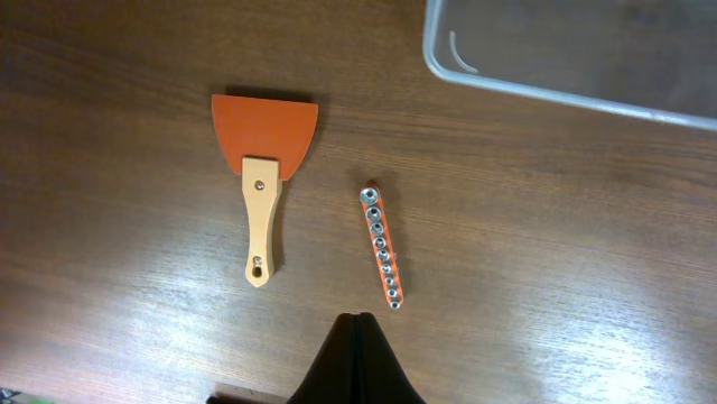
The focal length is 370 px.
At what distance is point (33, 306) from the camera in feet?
1.42

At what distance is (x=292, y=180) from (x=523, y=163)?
0.686ft

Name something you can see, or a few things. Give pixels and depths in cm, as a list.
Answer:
- container (583, 61): 29.0 cm

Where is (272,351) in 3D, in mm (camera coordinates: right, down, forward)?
(-96, 163, 398)

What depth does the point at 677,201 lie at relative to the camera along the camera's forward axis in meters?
0.30

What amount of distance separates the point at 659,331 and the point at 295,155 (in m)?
0.37

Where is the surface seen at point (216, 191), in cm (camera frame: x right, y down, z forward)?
(-14.3, -1.2, 36.2)

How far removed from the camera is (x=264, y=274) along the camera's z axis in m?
0.36

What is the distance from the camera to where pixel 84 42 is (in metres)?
0.34

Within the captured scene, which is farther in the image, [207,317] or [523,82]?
[207,317]

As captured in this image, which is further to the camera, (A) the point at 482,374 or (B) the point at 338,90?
(A) the point at 482,374

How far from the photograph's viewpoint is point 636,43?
282 millimetres

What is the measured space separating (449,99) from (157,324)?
39.6cm

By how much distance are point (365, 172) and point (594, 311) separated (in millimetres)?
250

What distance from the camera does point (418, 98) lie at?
12.38 inches

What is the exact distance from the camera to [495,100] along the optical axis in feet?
1.00

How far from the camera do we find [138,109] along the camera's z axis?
1.159 ft

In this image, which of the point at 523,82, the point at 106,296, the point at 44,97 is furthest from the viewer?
the point at 106,296
